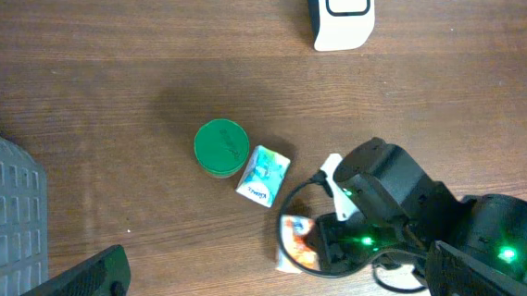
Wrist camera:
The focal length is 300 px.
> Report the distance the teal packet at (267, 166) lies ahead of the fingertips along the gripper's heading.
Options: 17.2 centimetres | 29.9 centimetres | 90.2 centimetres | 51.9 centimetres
29.9 centimetres
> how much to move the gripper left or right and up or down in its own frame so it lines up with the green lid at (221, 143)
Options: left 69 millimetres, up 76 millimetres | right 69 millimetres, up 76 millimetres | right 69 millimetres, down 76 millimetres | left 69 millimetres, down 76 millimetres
left 69 millimetres, down 76 millimetres
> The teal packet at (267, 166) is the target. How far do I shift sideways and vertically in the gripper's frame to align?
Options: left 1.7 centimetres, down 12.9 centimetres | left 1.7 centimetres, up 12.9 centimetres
left 1.7 centimetres, down 12.9 centimetres
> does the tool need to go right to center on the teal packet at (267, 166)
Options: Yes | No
No
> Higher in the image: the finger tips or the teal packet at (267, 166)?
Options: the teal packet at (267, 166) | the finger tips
the teal packet at (267, 166)
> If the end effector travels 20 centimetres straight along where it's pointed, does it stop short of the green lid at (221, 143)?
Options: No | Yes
Yes
